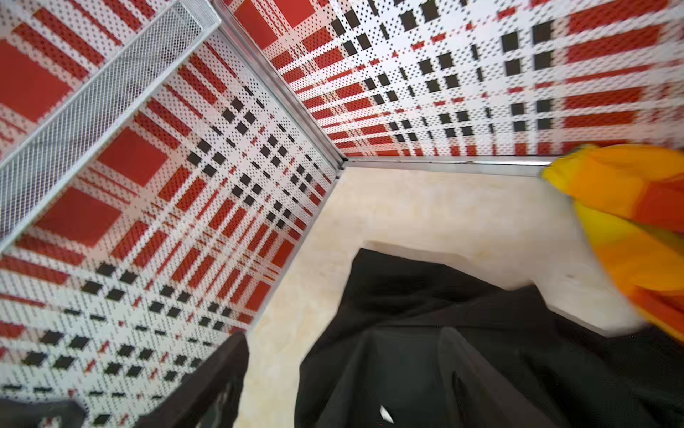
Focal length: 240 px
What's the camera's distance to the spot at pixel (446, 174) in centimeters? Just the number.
45.1
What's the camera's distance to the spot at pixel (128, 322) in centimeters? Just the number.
43.7
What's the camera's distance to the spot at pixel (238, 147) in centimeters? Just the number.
52.9
